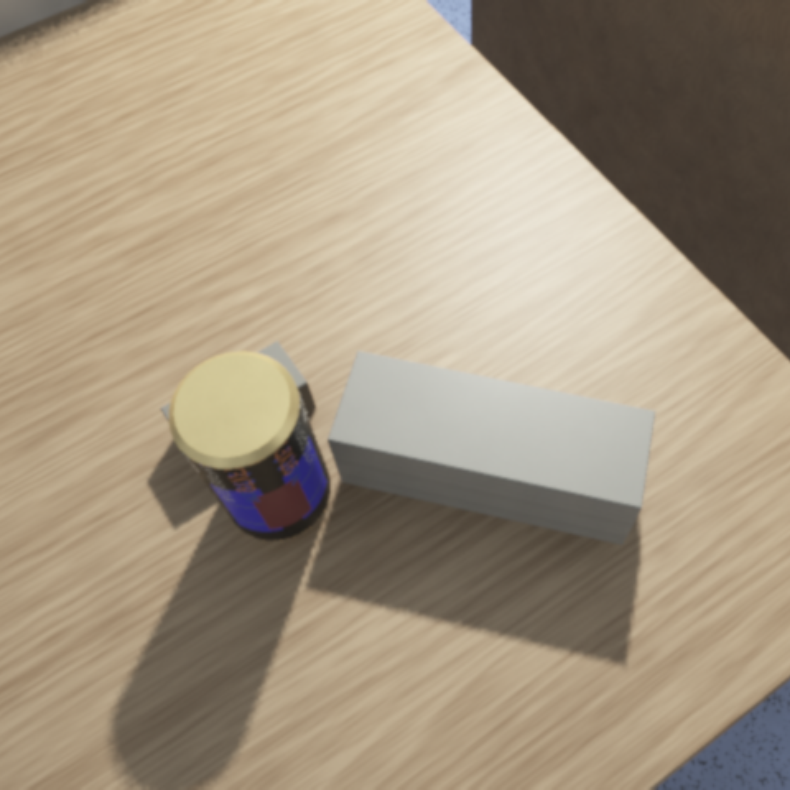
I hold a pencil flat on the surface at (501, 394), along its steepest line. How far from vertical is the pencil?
90°.
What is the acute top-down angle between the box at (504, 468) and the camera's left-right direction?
15°.
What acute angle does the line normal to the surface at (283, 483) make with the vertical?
90°.
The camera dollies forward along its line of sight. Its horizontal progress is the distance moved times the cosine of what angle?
62°.
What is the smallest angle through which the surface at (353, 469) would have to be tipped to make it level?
90°.
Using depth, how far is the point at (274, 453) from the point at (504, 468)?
5.0 in.
